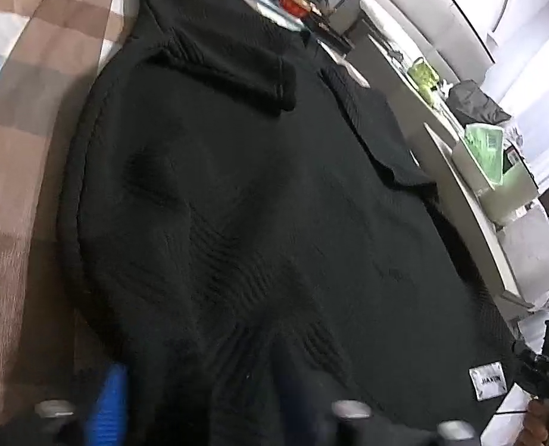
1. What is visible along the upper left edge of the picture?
Brown and pale checked fabric
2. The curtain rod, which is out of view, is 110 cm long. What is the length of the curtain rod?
The curtain rod is 110 cm long.
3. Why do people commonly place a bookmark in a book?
People use a bookmark so that they can easily find the page where they stopped reading.
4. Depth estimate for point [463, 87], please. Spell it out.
two hundred seventy-one centimetres
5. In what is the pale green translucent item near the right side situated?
The pale green translucent item is in a light-coloured container.
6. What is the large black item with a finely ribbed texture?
A knitted garment
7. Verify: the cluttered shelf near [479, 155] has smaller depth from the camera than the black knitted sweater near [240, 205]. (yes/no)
no
